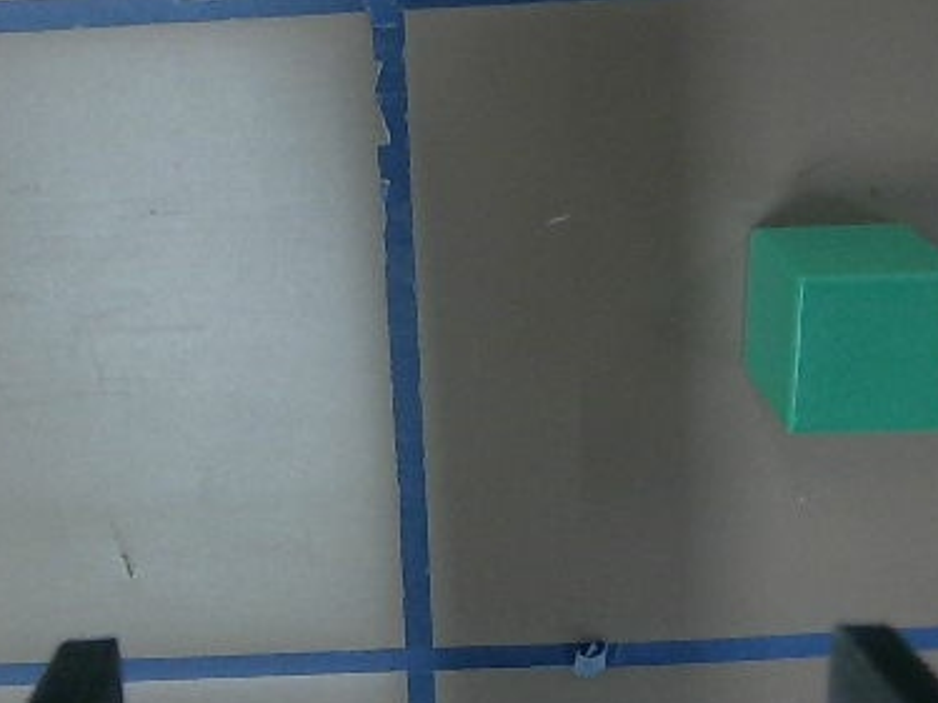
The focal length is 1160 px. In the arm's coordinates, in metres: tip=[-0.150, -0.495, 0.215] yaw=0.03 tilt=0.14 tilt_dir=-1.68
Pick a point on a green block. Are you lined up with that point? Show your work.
Green block: at (856, 306)
Spot straight below the gripper: (432, 244)
Error right in the image: about 0.119 m
Error up in the image: about -0.008 m
Image right, in the arm's axes = (cos(yaw), sin(yaw)) = (cos(0.03), sin(0.03)) = (1.000, 0.030)
Image up, in the arm's axes = (-sin(yaw), cos(yaw)) = (-0.030, 1.000)
Move = error right * image right + error up * image up = 0.119 * (1.000, 0.030) + (-0.008) * (-0.030, 1.000) = (0.119, -0.004) m
Target = tip + move = (-0.150, -0.495) + (0.119, -0.004) = (-0.031, -0.499) m
Length of the move = sqrt(0.119^2 + (-0.004)^2) = 0.119 m
Lined up (within 0.02 m)? 0.119 >= 0.02, so no
